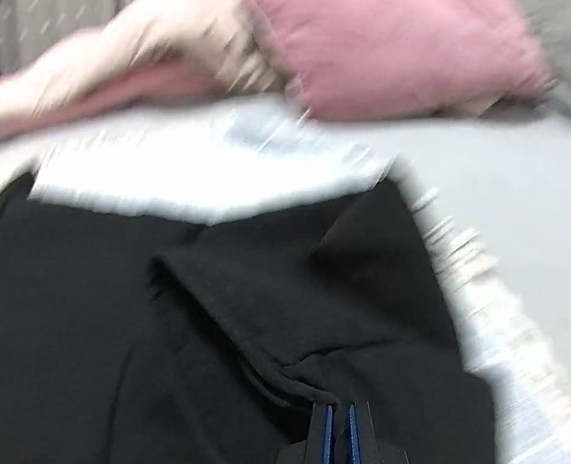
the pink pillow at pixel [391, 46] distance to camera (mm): 557
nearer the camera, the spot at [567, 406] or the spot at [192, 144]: spot at [567, 406]
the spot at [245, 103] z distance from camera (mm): 671
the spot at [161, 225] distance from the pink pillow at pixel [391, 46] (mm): 467
